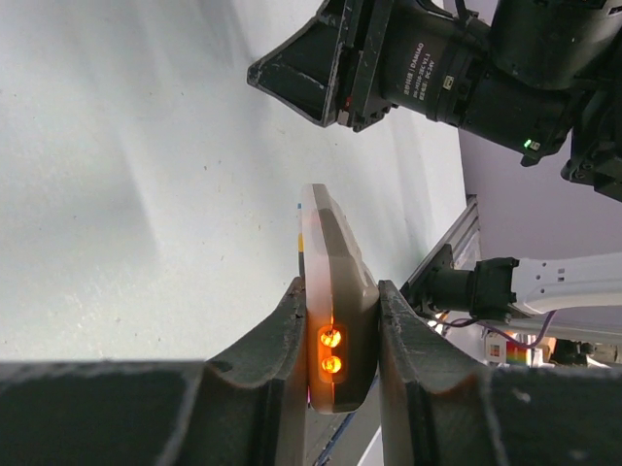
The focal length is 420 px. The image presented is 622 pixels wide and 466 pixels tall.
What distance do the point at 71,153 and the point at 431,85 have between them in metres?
0.199

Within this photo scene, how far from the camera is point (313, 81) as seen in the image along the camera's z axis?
0.278 meters

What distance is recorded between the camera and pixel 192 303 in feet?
0.959

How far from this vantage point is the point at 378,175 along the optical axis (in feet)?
1.665

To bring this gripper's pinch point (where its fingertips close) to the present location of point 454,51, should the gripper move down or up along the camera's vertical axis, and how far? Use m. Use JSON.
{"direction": "up", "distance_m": 0.119}

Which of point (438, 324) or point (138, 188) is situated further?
point (438, 324)

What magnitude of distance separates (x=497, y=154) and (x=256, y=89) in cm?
61.7

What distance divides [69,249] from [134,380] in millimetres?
225

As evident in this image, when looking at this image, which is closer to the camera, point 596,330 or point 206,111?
point 206,111

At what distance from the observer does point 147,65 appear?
265 millimetres

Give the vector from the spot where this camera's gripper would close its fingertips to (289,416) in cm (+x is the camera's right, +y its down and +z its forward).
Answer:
(-1.8, 1.6, -6.7)

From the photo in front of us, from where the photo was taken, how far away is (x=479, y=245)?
87.8cm

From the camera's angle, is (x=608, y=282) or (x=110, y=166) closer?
(x=110, y=166)

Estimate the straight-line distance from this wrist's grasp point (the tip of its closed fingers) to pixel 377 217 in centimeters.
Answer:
36.5

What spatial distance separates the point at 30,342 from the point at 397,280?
1.374ft

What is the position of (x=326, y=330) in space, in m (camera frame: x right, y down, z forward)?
(0.004, 0.026, 0.111)

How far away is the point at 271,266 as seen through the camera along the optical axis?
35.5 centimetres

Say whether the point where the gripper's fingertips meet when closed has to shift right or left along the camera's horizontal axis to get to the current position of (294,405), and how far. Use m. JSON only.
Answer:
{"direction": "left", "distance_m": 0.017}

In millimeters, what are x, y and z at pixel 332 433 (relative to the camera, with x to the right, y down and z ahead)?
(23, 205, 425)

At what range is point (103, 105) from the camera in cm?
24.4

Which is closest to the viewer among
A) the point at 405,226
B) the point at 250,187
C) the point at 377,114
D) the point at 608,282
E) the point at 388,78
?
the point at 388,78

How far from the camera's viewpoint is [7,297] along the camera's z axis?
0.210 meters

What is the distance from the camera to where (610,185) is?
0.209 metres

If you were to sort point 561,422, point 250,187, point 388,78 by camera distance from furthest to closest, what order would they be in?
point 250,187 → point 388,78 → point 561,422

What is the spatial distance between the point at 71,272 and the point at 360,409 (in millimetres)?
347

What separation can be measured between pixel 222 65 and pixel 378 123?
0.245m

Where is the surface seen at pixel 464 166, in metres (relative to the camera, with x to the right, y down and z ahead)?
(0.319, -0.139, 0.842)
